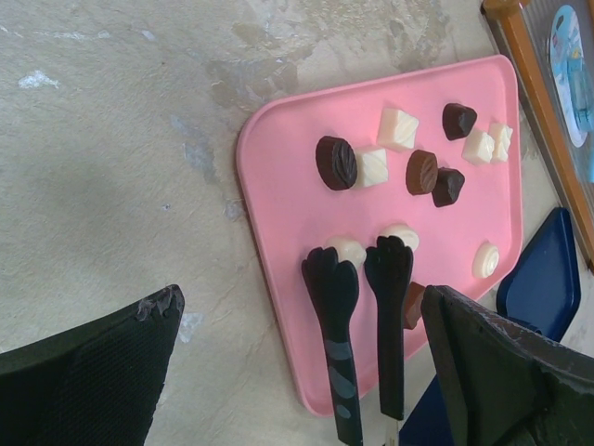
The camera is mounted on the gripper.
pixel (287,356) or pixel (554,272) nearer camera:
pixel (287,356)
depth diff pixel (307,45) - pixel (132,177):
0.046 m
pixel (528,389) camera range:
0.077 m
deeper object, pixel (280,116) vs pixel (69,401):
pixel (280,116)
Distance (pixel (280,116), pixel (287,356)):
0.154 m
